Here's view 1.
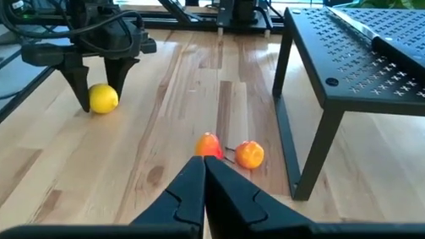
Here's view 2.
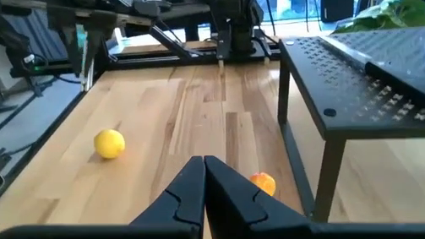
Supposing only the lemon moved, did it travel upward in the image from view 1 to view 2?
no
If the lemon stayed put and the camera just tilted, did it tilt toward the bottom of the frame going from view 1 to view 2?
no
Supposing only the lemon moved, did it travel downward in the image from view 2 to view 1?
no
